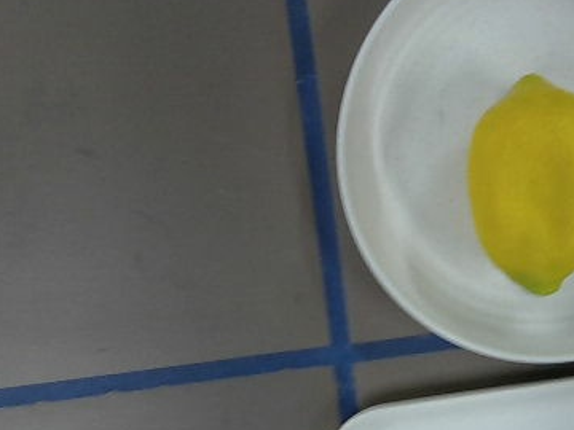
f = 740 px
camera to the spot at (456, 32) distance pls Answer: 34.4 cm
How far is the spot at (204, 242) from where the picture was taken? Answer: 36.8 cm
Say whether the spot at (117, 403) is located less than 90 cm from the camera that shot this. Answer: Yes
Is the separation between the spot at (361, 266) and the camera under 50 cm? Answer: Yes
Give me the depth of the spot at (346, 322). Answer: 36.8 cm
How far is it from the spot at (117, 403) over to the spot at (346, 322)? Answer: 12.2 cm
